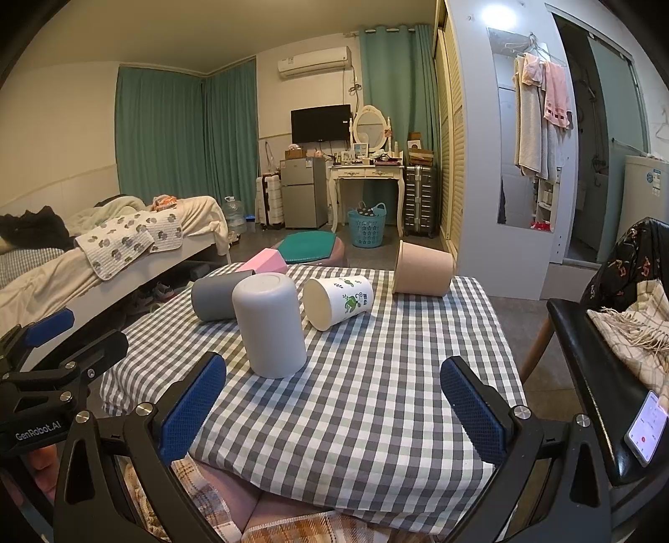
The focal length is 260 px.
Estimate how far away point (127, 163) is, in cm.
204.3
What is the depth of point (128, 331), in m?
0.34
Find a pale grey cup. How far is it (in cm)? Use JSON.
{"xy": [269, 326], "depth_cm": 24.3}
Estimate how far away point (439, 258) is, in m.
0.38
